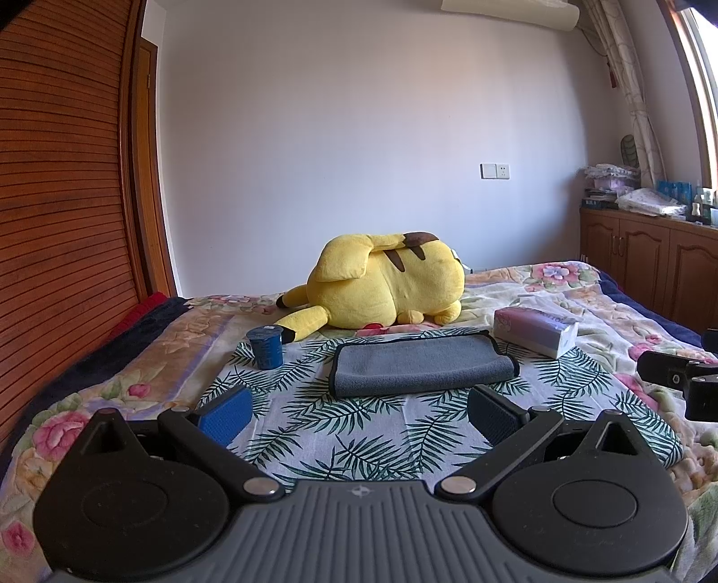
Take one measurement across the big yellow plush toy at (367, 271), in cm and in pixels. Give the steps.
Real span ≈ 20.5 cm
Edge pixels: (363, 234), (373, 322)
Span in pixels = √((373 − 363)² + (322 − 234)²) = 89 px
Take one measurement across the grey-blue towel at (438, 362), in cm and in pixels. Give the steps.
Real span ≈ 27.5 cm
Edge pixels: (331, 372), (509, 356)
Span in pixels = √((509 − 331)² + (372 − 356)²) = 179 px
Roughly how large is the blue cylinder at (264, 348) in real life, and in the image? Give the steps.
Real span ≈ 7.8 cm
Edge pixels: (264, 326), (265, 369)
Span in pixels = √((265 − 264)² + (369 − 326)²) = 43 px
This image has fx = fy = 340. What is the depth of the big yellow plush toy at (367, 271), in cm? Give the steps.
Depth = focal length × real span ÷ span in pixels = 340 × 20.5 ÷ 89 = 78.3 cm
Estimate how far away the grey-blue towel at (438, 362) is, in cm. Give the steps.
Depth = focal length × real span ÷ span in pixels = 340 × 27.5 ÷ 179 = 52.2 cm
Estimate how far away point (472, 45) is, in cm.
135.0
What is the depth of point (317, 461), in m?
0.35
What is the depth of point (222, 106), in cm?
147.8
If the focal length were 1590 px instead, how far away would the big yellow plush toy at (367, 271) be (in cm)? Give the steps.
Depth = focal length × real span ÷ span in pixels = 1590 × 20.5 ÷ 89 = 366.2 cm
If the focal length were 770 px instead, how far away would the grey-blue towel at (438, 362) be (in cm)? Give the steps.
Depth = focal length × real span ÷ span in pixels = 770 × 27.5 ÷ 179 = 118.3 cm
